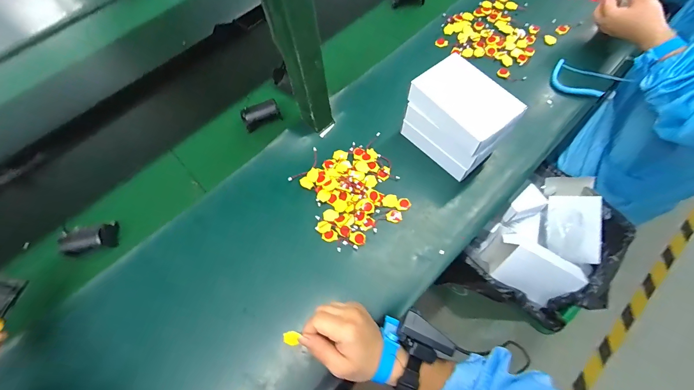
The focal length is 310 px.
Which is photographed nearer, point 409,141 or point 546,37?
point 409,141

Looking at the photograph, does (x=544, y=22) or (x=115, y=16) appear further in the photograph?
(x=115, y=16)

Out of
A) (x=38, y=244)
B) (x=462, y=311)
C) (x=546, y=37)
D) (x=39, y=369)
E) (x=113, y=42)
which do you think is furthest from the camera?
(x=462, y=311)

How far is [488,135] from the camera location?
1.345 feet

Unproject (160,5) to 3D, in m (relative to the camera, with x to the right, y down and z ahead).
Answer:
(-0.484, -0.493, 0.804)

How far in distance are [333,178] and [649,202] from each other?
778mm

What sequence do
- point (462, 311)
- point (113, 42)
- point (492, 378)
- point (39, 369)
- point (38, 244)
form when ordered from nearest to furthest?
point (492, 378)
point (39, 369)
point (38, 244)
point (113, 42)
point (462, 311)

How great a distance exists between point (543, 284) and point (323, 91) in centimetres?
57.6

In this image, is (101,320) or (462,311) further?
(462,311)

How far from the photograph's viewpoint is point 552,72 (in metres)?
0.607

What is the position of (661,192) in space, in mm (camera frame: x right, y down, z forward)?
(721, -5, 710)

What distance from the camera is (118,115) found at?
628mm

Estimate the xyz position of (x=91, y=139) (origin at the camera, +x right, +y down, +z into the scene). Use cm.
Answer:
(-49.9, -10.8, 60.4)

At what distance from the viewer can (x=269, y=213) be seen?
0.517 metres

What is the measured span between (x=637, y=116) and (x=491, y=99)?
0.460 m

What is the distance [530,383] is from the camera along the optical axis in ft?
1.144

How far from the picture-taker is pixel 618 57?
24.56 inches

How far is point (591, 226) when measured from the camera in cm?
60.3

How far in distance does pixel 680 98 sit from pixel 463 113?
0.394 metres

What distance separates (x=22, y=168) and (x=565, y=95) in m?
1.042

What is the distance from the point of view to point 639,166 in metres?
0.681

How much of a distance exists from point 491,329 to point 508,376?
80.5cm

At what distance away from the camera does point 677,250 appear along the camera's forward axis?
1.198 m
